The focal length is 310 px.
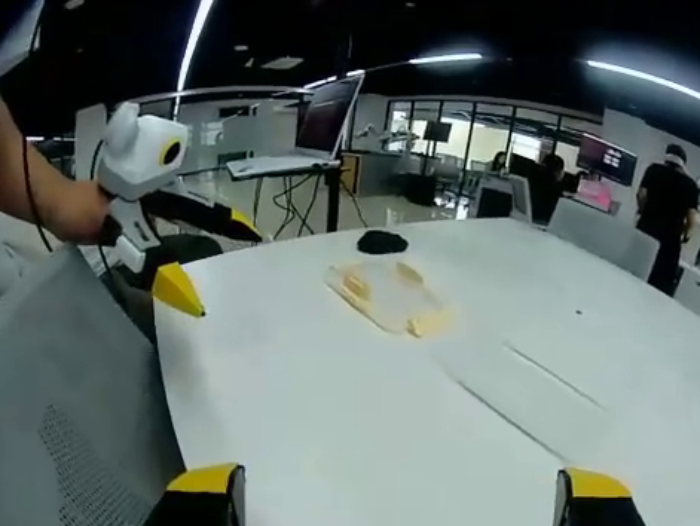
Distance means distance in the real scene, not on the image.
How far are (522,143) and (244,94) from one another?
4.870 meters

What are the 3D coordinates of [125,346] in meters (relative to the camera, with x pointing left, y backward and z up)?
(0.250, -0.270, -0.076)

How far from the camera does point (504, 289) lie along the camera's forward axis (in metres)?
0.501

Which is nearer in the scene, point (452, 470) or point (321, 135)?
point (452, 470)

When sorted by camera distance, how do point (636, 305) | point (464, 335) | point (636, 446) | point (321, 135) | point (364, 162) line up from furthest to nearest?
1. point (364, 162)
2. point (321, 135)
3. point (636, 305)
4. point (464, 335)
5. point (636, 446)

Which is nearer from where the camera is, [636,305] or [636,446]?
[636,446]

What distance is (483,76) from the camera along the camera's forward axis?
4.422 metres

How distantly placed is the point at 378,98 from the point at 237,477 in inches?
257.44

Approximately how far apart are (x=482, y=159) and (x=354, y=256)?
16.700ft

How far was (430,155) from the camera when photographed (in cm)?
470.0

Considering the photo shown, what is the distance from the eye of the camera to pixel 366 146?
17.790 ft

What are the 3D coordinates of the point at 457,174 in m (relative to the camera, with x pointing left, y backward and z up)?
(-1.654, -4.691, 1.472)

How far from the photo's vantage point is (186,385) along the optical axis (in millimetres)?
263

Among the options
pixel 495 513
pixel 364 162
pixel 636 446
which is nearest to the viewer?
pixel 495 513

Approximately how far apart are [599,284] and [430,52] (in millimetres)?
4773

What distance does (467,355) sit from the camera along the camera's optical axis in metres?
0.327

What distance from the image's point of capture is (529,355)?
1.073ft

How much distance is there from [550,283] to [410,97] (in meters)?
6.032

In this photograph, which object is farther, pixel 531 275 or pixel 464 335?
pixel 531 275

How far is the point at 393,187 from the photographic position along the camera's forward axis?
492.9cm

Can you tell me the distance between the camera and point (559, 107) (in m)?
3.780

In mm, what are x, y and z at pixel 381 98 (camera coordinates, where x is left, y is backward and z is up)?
(-504, -5667, 3336)

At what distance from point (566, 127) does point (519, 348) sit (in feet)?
17.332
